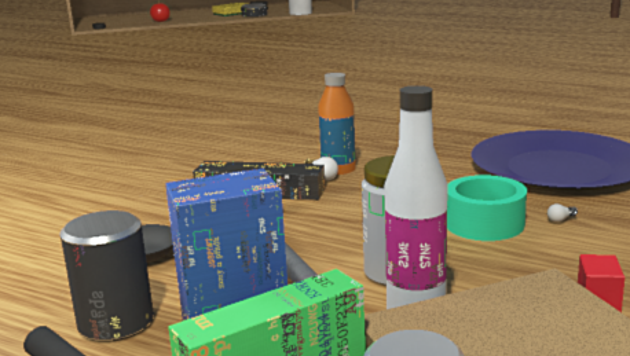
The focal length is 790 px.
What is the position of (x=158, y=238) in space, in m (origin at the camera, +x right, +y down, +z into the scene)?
(-0.189, 0.074, 0.974)

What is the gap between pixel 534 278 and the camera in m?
0.77

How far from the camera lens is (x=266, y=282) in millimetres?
715

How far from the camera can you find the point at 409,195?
2.360 feet

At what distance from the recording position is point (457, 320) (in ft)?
2.31

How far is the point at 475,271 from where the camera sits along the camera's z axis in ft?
2.85

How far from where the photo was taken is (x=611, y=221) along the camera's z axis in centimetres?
97.3

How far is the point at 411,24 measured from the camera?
7.945 feet

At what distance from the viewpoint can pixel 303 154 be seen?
1.28 m

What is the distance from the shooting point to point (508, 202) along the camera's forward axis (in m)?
0.93
